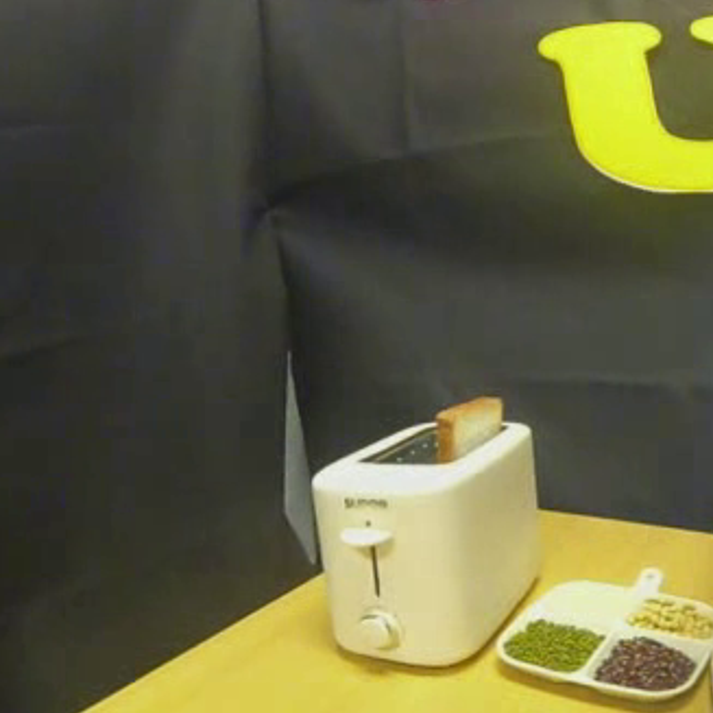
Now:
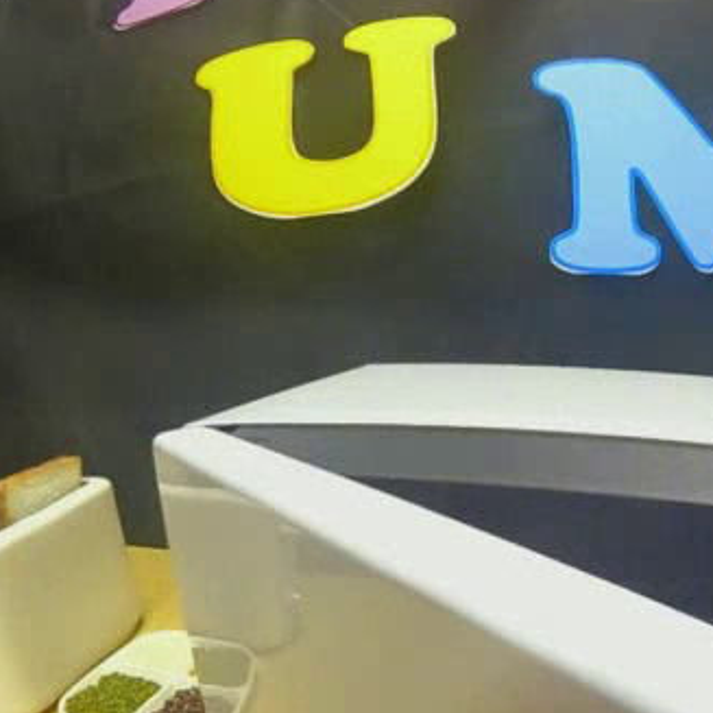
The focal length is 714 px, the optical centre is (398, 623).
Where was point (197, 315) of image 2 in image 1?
[572, 277]
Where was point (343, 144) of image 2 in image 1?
[712, 128]
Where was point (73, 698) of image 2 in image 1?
[509, 643]
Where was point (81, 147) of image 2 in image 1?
[420, 103]
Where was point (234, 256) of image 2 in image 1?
[602, 225]
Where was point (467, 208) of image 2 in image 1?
out of view
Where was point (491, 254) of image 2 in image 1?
out of view
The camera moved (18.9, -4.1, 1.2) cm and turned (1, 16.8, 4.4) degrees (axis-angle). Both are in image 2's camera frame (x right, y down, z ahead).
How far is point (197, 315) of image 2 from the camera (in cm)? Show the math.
Match in image 1: (572, 277)
Lens distortion: too large to triangulate
Estimated depth ≈ 76.6 cm
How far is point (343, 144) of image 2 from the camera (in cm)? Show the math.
Match in image 1: (712, 128)
Lens distortion: too large to triangulate
Estimated depth ≈ 62.4 cm
